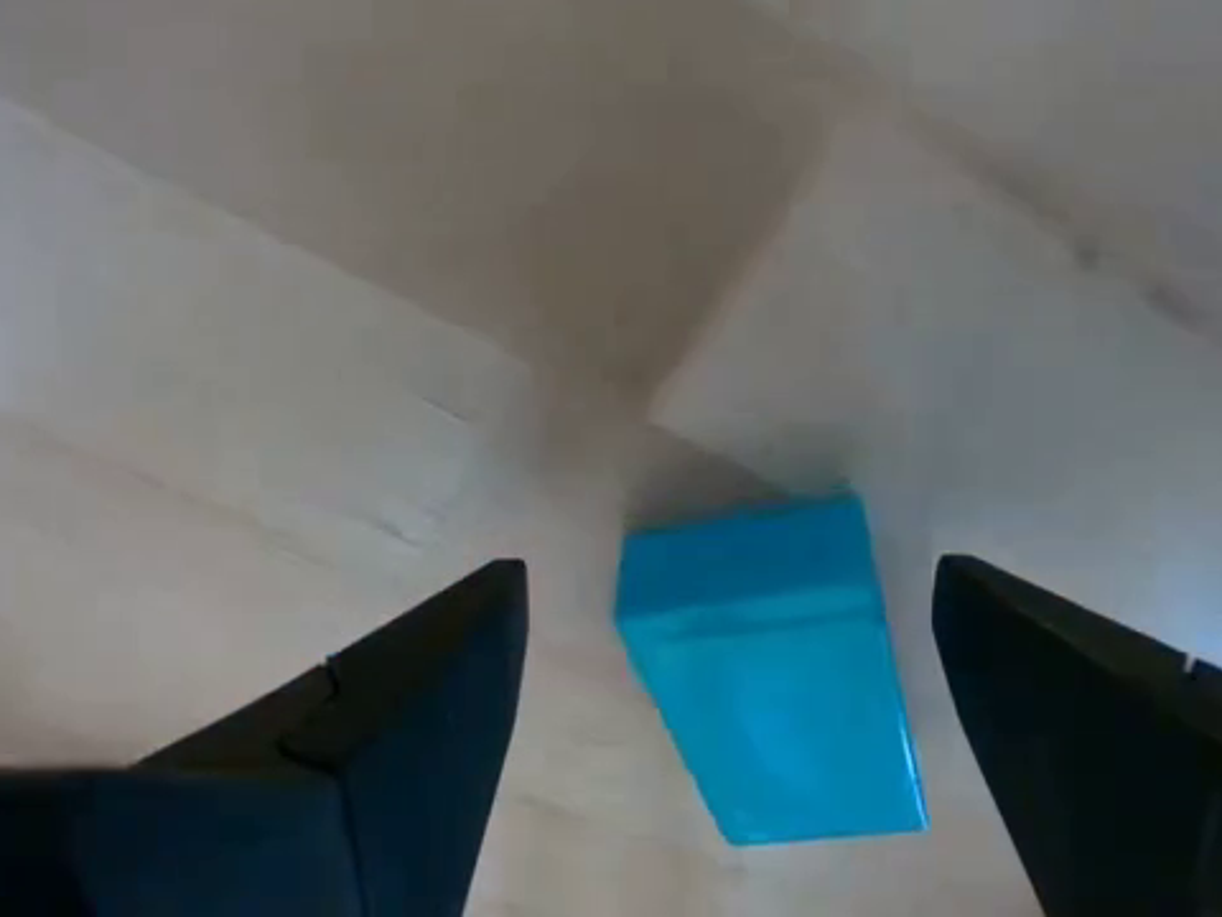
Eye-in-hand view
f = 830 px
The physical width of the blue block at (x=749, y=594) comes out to 3 cm.
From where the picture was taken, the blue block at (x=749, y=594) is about 10 cm away.
